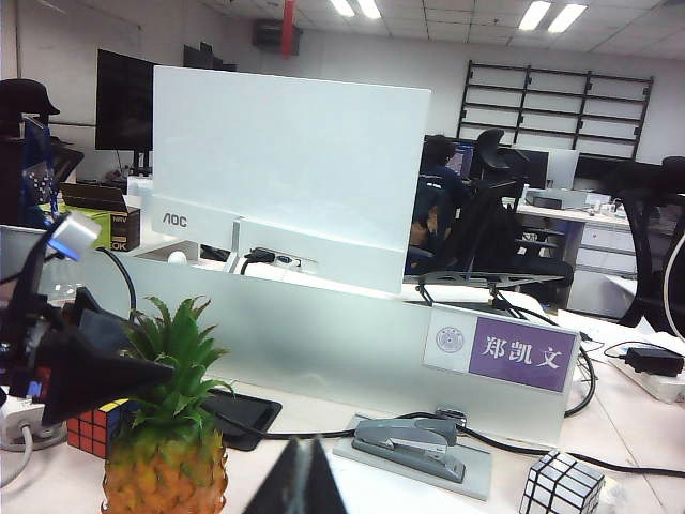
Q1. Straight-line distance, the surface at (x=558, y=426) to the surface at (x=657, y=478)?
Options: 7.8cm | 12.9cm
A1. 12.9cm

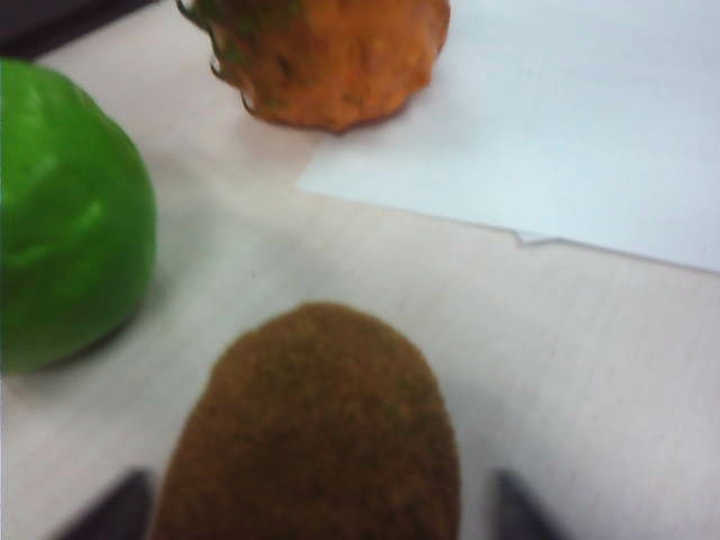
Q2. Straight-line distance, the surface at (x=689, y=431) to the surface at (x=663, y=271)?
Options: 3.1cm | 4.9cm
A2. 4.9cm

